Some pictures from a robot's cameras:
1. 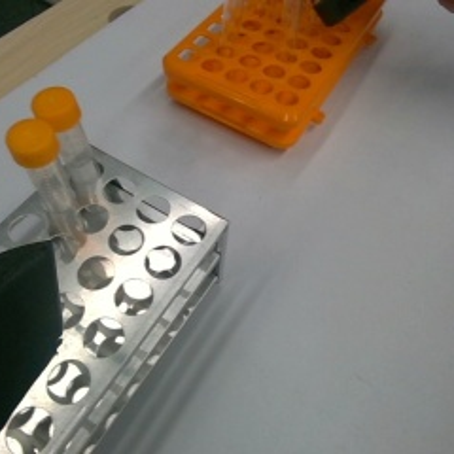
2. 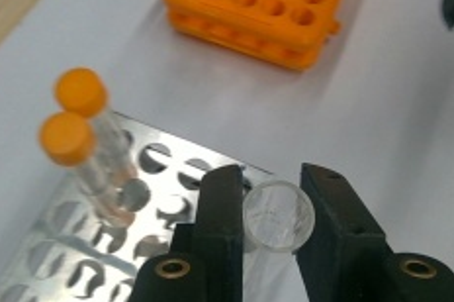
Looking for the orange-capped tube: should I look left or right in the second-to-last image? left
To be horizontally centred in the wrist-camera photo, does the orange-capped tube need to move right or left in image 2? right
